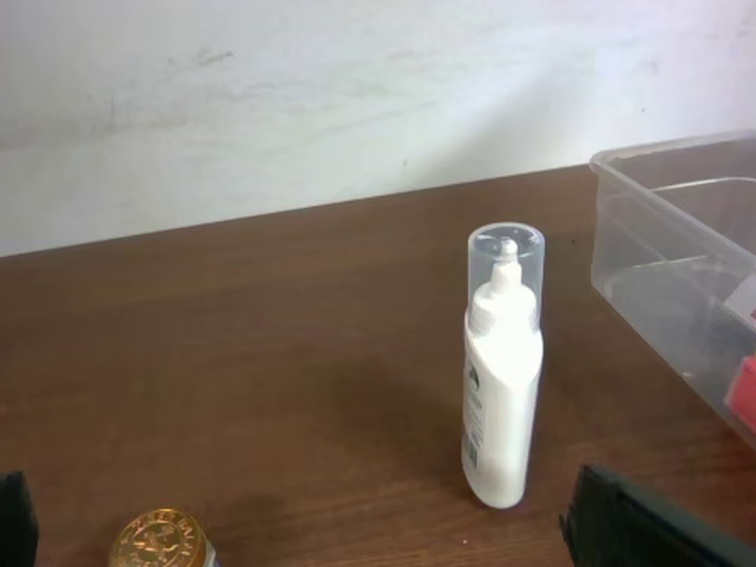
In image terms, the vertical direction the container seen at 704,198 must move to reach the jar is down.
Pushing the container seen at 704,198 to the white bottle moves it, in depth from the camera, closer
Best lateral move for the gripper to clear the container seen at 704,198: left.
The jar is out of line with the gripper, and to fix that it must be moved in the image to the right.
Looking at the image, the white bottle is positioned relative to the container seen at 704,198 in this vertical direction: down.
